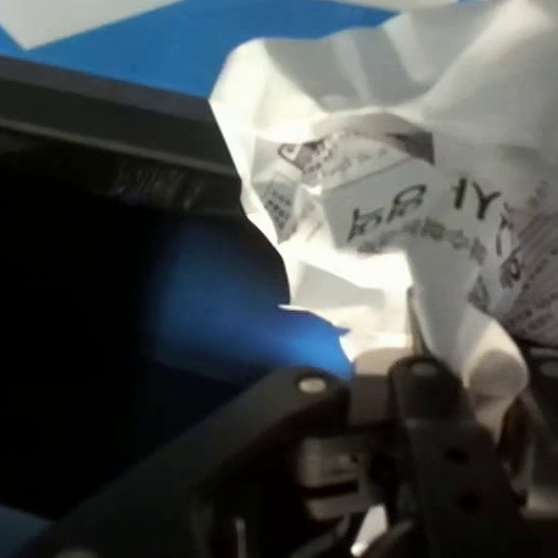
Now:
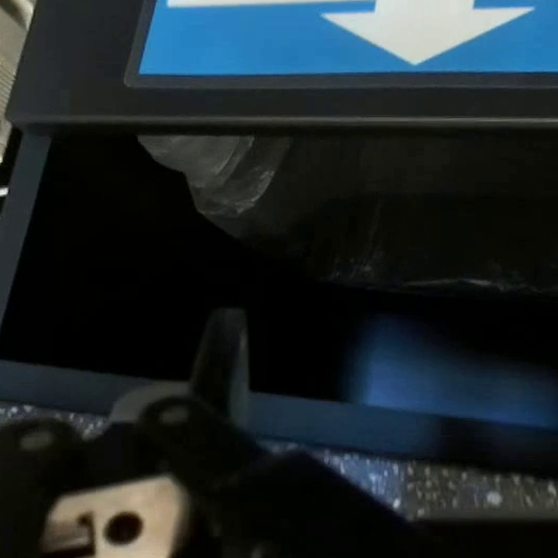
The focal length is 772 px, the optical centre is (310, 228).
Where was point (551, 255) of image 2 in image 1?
hidden
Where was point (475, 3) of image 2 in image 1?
out of view
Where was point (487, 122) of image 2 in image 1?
[101, 148]
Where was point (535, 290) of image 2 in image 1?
hidden
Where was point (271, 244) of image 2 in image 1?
[11, 169]
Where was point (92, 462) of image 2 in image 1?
on the gripper
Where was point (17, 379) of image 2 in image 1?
out of view
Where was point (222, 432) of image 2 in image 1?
on the gripper
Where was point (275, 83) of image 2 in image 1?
out of view
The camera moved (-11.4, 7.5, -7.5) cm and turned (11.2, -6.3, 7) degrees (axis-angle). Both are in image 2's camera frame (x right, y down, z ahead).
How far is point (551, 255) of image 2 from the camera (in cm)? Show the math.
Same point in image 1: hidden, so can't triangulate
Depth ≈ 69.5 cm
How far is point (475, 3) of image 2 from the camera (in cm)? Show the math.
Same point in image 1: out of view, so can't triangulate
Depth ≈ 34.4 cm
